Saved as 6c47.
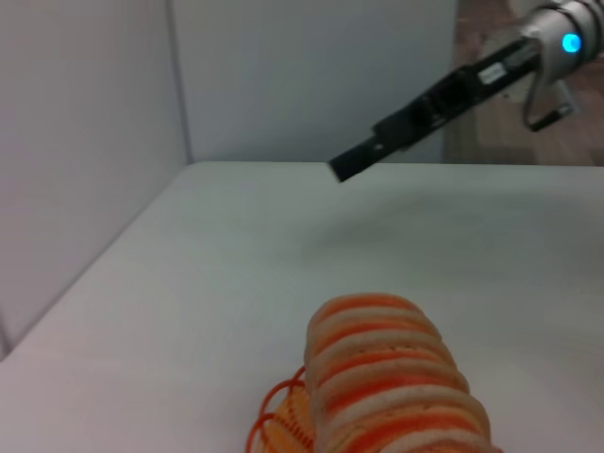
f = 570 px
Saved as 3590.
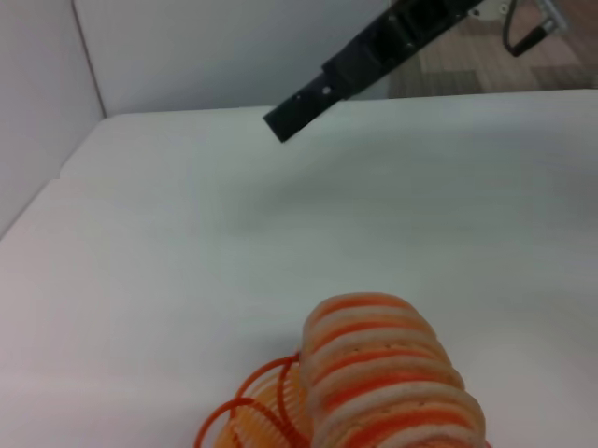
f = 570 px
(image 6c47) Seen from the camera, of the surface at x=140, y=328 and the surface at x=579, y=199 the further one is the surface at x=579, y=199.
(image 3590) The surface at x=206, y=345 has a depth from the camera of 37.2 centimetres.
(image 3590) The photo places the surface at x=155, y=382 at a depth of 35.2 centimetres.
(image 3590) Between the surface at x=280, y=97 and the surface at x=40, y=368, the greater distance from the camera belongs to the surface at x=280, y=97.
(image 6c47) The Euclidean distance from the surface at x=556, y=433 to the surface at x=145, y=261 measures 39.9 centimetres.
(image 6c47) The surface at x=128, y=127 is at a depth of 64.8 centimetres.
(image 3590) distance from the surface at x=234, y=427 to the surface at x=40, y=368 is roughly 16.7 centimetres
